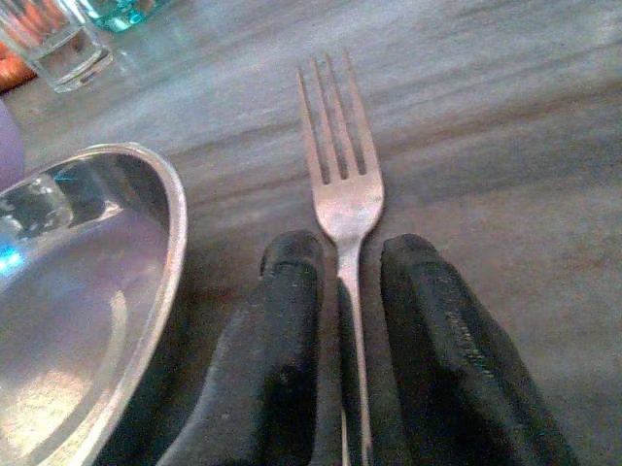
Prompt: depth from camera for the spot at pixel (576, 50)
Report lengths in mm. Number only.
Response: 120

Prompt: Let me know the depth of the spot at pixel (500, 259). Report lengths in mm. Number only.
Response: 88

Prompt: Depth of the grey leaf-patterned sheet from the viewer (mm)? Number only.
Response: Grey leaf-patterned sheet not found

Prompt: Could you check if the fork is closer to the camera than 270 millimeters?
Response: Yes

